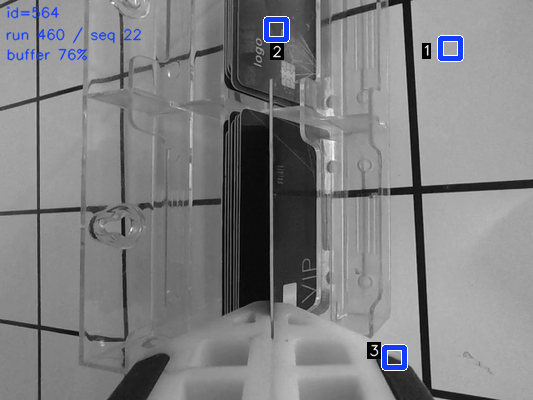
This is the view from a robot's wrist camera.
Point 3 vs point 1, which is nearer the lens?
Point 3

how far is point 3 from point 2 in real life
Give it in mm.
128 millimeters

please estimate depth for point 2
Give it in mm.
137 millimeters

